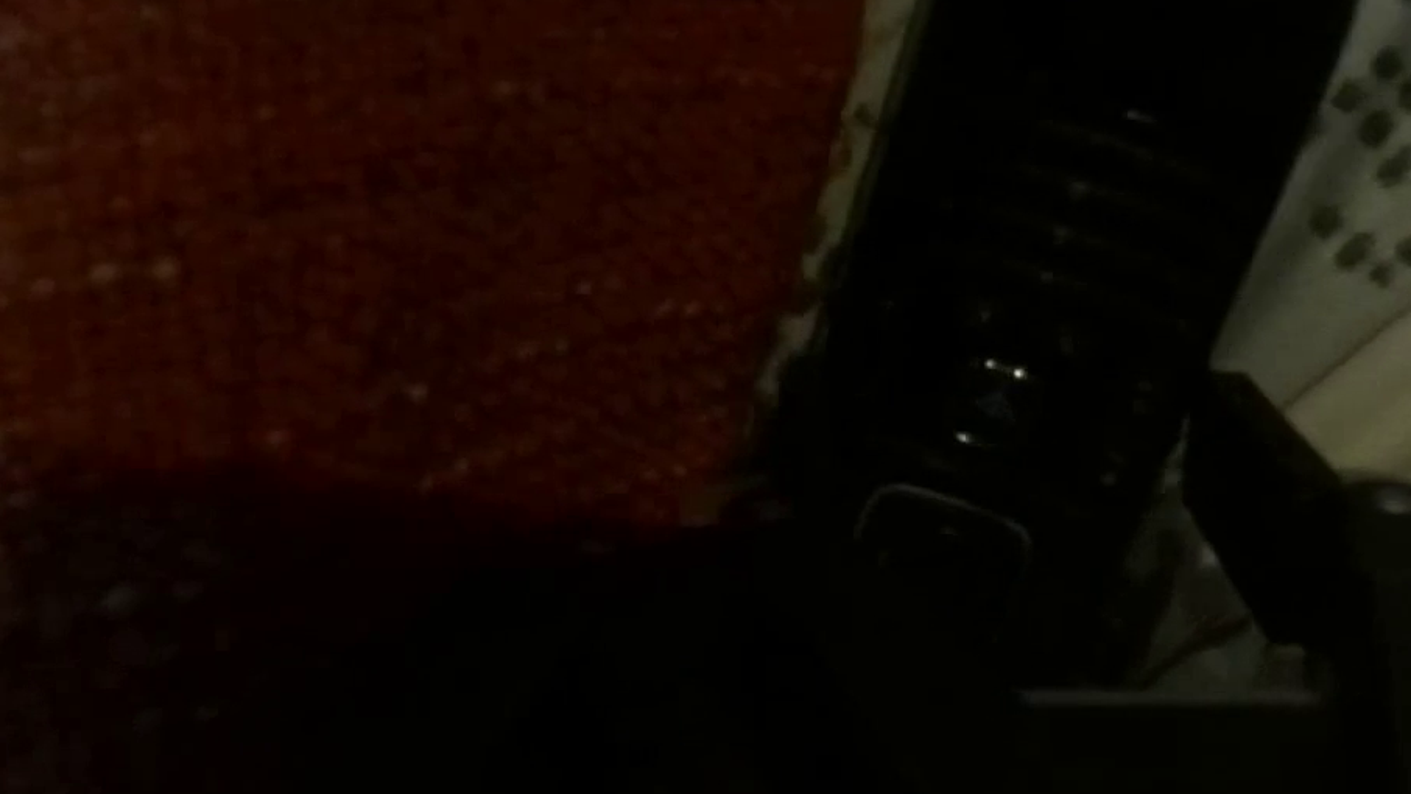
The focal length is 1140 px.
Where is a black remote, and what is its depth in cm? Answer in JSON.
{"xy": [1139, 0], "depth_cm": 14.2}
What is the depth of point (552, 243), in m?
0.114
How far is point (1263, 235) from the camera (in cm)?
15.3
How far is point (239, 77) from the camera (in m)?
0.097
